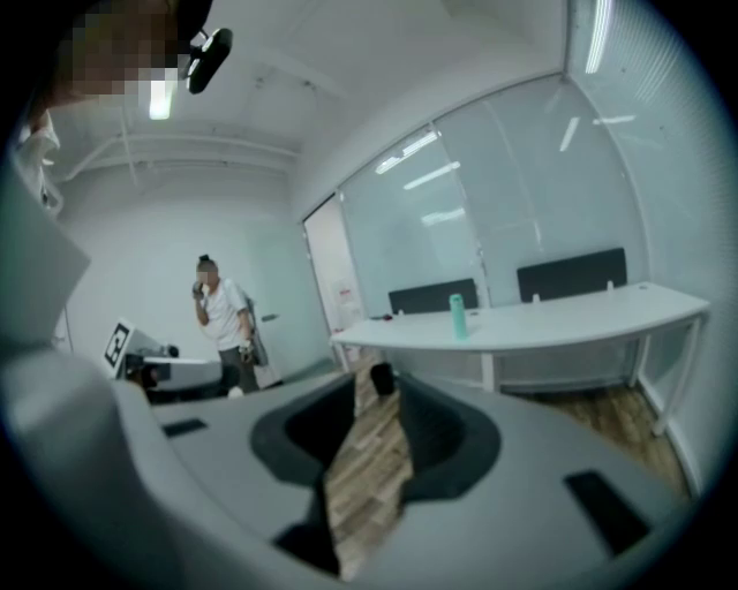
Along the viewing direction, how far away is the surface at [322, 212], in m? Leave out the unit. 2.36
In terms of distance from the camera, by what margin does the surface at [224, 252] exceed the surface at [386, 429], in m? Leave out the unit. 0.67
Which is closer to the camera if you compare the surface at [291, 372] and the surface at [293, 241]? surface at [291, 372]
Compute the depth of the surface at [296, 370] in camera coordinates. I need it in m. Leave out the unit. 2.24
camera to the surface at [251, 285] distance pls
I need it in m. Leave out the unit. 2.04
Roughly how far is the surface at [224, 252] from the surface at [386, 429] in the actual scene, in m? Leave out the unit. 2.70
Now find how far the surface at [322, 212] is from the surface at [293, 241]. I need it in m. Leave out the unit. 0.65
